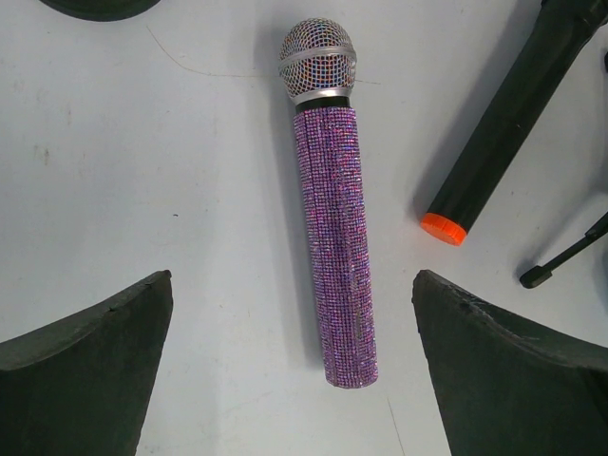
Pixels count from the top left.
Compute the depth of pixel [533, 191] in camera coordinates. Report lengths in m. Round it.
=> Roughly 0.34m from the viewpoint.
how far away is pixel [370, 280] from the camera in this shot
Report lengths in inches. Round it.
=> Looks like 11in.
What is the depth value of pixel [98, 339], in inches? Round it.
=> Roughly 4in.
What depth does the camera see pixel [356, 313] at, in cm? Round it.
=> Somewhere near 26cm.
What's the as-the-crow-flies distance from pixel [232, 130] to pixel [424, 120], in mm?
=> About 145mm apart.
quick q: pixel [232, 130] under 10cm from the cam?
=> no
